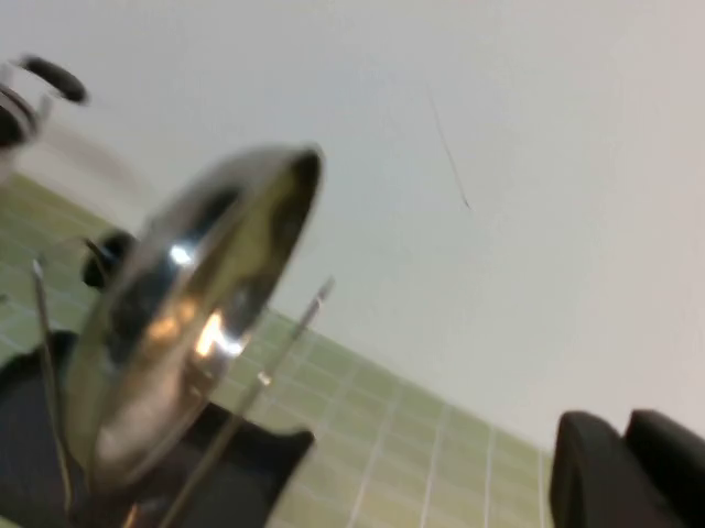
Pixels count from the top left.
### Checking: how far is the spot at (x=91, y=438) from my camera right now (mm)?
306

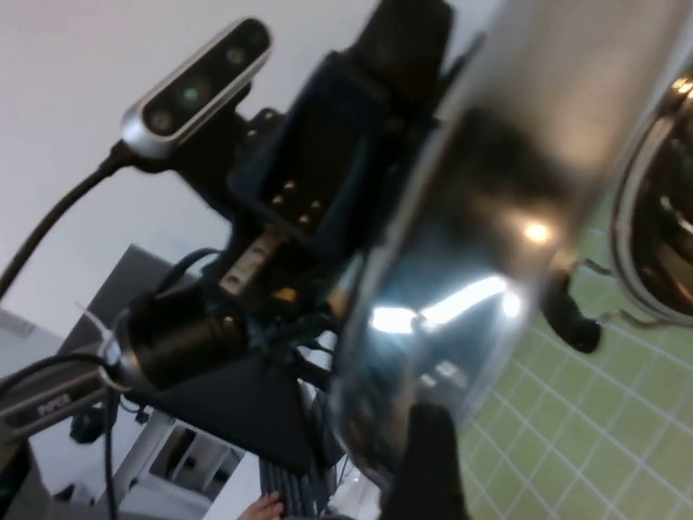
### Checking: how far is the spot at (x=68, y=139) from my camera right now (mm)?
1166

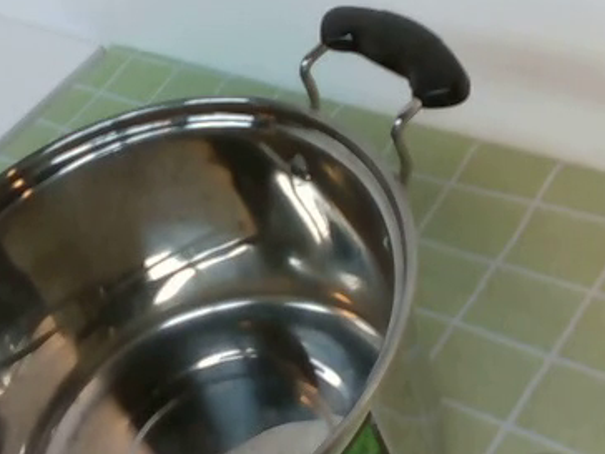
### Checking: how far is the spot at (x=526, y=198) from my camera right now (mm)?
554

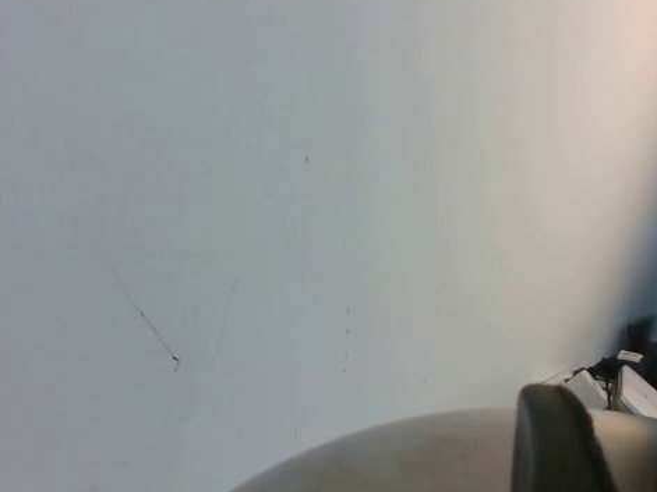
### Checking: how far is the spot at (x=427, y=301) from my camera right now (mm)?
790

